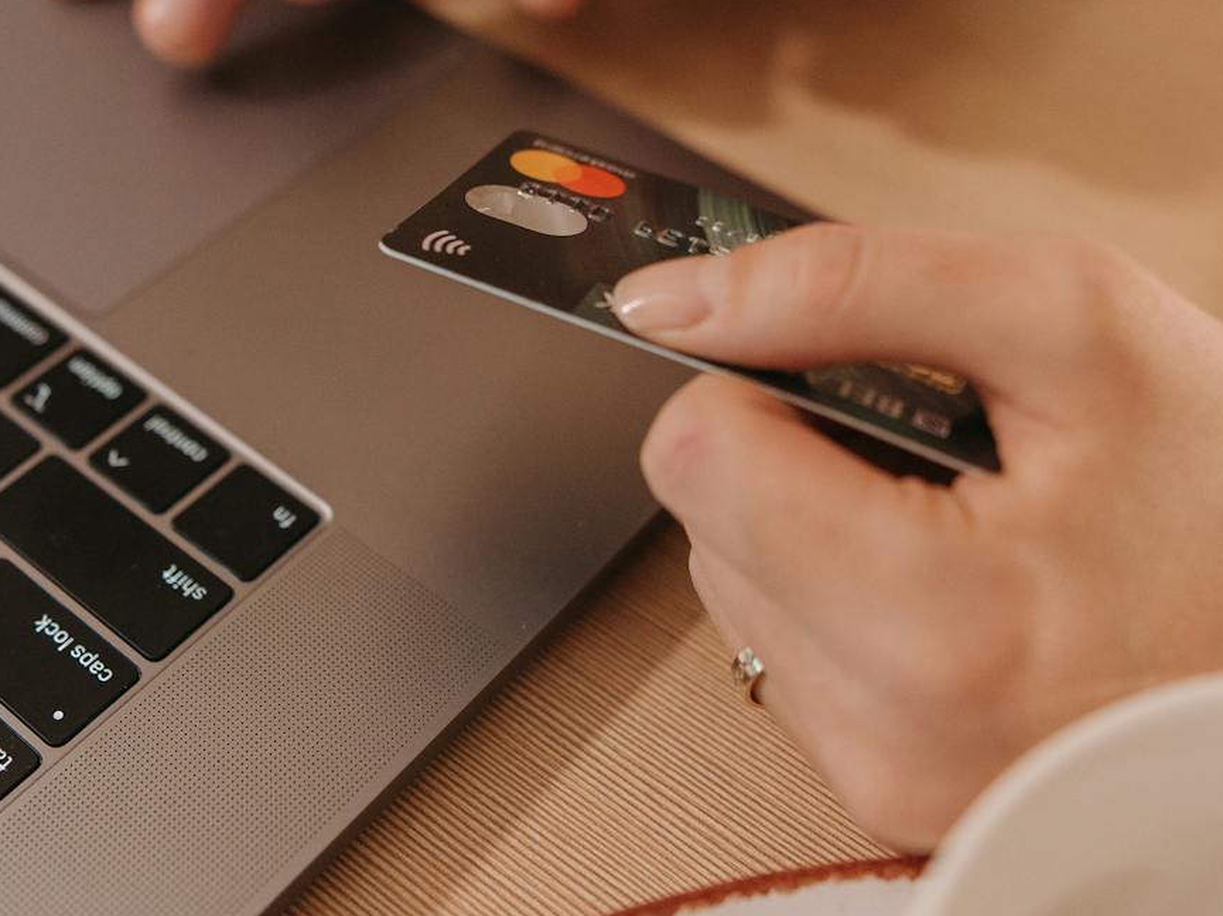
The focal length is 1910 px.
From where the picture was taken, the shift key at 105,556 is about 289 mm away.
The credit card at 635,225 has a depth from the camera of 271 mm.
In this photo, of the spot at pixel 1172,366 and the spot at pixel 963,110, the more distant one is the spot at pixel 963,110.
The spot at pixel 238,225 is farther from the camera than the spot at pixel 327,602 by 60 mm.
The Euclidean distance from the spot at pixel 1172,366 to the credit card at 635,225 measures 74 mm.
